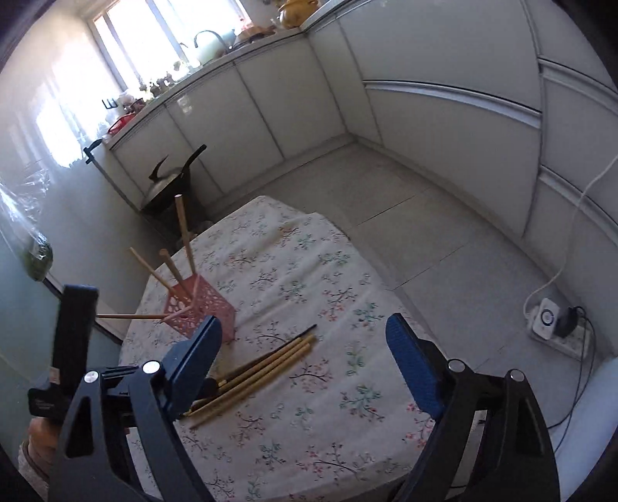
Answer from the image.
Quick one: point x=177, y=224 or point x=324, y=406, which is farther out from the camera? point x=177, y=224
From this vantage point, how far off is point x=294, y=453? A rough figure will do. Somewhere near 0.20 metres.
What distance separates point x=257, y=83 from point x=219, y=139? A rough figure will do. About 0.36 metres apart.
Estimate the extra distance from the camera to point x=245, y=177 compared with point x=370, y=422. A rough figure will do. The gap is 1.06 metres.
